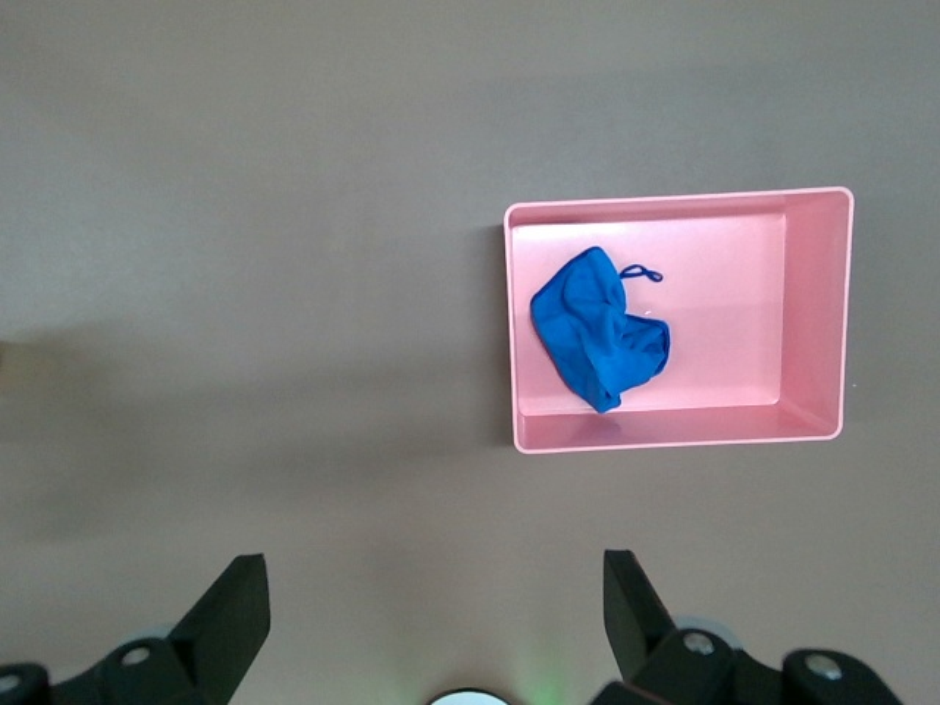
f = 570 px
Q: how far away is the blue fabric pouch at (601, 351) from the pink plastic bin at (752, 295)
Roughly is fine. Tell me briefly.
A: Approximately 20 centimeters.
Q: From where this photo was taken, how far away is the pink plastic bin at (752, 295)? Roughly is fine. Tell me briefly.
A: 63 centimeters.
